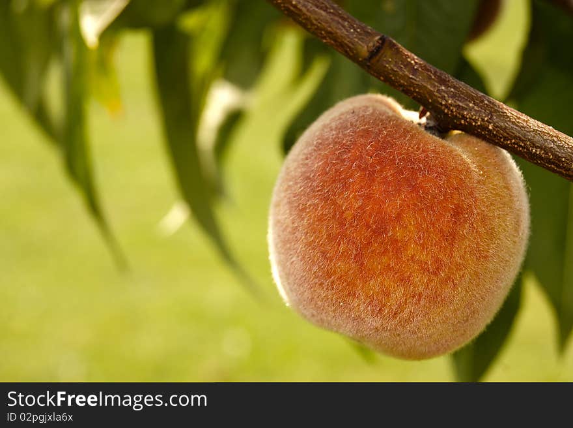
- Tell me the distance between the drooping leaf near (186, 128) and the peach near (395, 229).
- approx 19.3 cm
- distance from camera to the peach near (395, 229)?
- It's 30.6 cm away.
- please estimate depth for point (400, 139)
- Looks like 31.2 cm.
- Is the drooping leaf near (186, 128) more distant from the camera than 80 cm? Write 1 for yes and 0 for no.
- 0
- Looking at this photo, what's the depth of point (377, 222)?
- The depth is 30.7 cm.
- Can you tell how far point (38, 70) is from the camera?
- Its depth is about 47.9 cm.
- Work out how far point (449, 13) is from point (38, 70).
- That's roughly 17.6 cm.
